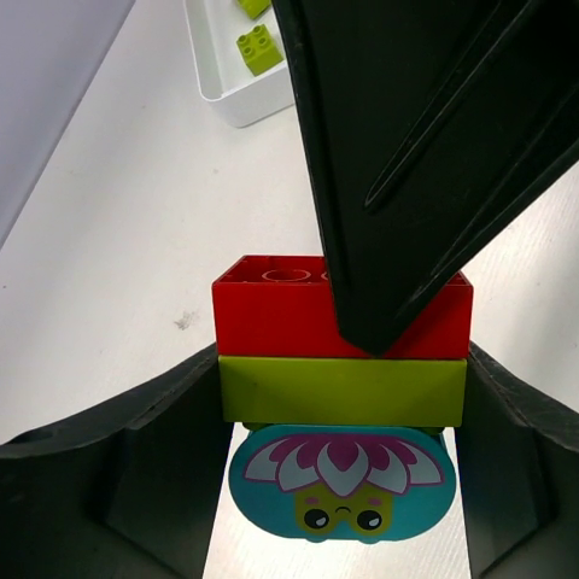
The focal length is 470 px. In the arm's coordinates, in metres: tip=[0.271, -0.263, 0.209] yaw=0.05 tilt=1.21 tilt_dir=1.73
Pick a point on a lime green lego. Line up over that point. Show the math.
Lime green lego: at (273, 391)
Going straight down, the gripper lands at: (340, 350)
Error right in the picture ≈ -0.008 m
Error up in the picture ≈ -0.016 m
Picture right, in the arm's axes = (cos(yaw), sin(yaw)) = (cos(0.05), sin(0.05)) = (0.999, 0.050)
Picture up, in the arm's axes = (-sin(yaw), cos(yaw)) = (-0.050, 0.999)
Move = error right · picture right + error up · picture up = -0.008 · (0.999, 0.050) + (-0.016) · (-0.050, 0.999) = (-0.007, -0.016) m
New position = tip + move = (0.271, -0.263) + (-0.007, -0.016) = (0.264, -0.279) m
Distance to move = √((-0.007)² + (-0.016)²) = 0.017 m
Lined up already (within 0.02 m)? 0.017 < 0.02, so yes
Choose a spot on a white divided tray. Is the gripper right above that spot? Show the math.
White divided tray: at (244, 97)
Going straight down, the gripper lands at: (340, 350)
Error right in the picture ≈ -0.140 m
Error up in the picture ≈ 0.254 m
Picture right, in the arm's axes = (cos(yaw), sin(yaw)) = (cos(0.05), sin(0.05)) = (0.999, 0.050)
Picture up, in the arm's axes = (-sin(yaw), cos(yaw)) = (-0.050, 0.999)
Move = error right · picture right + error up · picture up = -0.140 · (0.999, 0.050) + 0.254 · (-0.050, 0.999) = (-0.153, 0.247) m
New position = tip + move = (0.271, -0.263) + (-0.153, 0.247) = (0.118, -0.016) m
Distance to move = √((-0.153)² + 0.247²) = 0.291 m
Lined up (within 0.02 m)? 0.291 ≥ 0.02, so no
